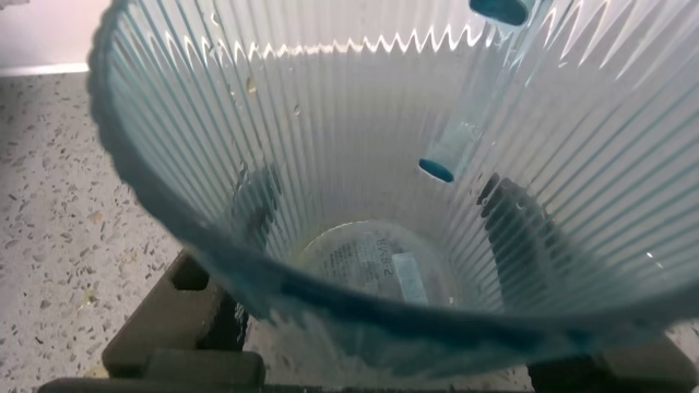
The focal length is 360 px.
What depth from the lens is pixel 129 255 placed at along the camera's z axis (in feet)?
0.490

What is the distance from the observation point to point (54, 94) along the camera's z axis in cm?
19.7

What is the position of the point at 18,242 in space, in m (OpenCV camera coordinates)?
(-0.141, 0.018, 0.151)

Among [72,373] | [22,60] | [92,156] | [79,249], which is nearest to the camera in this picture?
[72,373]

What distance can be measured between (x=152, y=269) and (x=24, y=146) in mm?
103

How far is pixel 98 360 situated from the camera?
129 millimetres

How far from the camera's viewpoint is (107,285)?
143mm

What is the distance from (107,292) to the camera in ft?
0.464

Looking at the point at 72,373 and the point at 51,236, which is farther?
the point at 51,236

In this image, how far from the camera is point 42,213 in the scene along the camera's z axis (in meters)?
0.158

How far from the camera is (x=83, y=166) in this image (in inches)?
6.80

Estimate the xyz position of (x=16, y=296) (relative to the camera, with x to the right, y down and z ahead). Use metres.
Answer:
(-0.131, 0.038, 0.139)

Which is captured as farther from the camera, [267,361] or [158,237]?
[158,237]

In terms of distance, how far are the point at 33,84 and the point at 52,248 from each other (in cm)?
11.4

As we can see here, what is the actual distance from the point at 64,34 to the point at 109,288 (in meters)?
0.150

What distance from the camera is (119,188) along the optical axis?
6.58 inches

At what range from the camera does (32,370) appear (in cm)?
12.6

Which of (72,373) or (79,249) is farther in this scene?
(79,249)

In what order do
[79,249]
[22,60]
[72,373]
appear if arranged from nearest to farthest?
[72,373] < [79,249] < [22,60]

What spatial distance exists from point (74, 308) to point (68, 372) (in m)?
0.024

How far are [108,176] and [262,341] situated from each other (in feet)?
0.367

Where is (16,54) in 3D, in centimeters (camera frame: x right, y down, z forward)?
(-18.6, -8.2, 19.8)

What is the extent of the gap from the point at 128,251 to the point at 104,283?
0.049 ft
